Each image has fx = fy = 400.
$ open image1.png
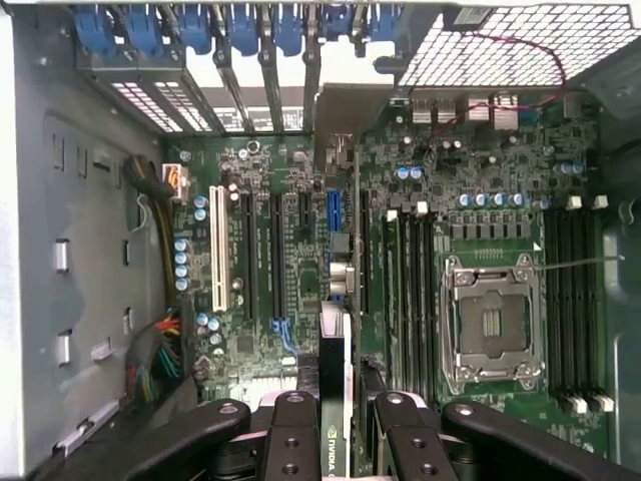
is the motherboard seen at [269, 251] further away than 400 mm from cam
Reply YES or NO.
NO.
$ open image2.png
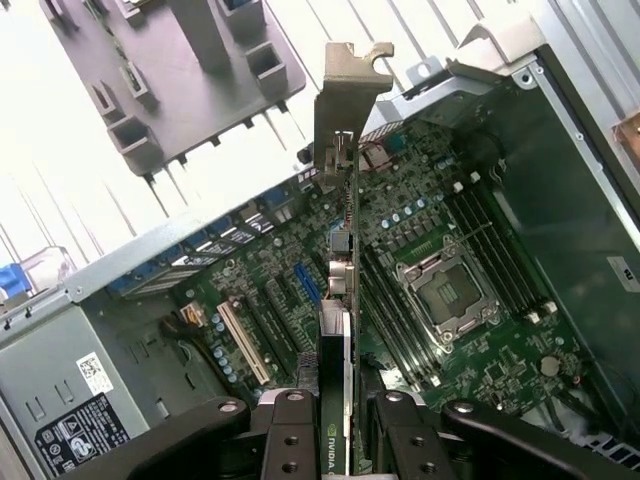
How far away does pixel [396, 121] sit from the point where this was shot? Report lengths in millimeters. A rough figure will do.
260
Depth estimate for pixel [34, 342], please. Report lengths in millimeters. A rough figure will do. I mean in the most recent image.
243
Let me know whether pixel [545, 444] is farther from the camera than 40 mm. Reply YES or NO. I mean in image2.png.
YES.
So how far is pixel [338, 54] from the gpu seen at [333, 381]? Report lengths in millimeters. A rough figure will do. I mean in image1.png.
142
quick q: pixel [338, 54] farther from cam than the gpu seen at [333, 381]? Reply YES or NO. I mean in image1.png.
YES.
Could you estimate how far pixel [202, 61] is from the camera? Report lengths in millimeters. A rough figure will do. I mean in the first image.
179
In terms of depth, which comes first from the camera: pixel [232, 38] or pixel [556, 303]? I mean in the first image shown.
pixel [232, 38]
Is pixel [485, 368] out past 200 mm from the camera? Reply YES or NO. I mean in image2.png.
YES.
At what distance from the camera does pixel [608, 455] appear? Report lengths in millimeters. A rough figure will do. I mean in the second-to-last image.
303
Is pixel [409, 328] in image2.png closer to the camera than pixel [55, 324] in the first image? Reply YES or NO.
NO.
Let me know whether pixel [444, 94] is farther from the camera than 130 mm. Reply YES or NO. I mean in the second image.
YES.
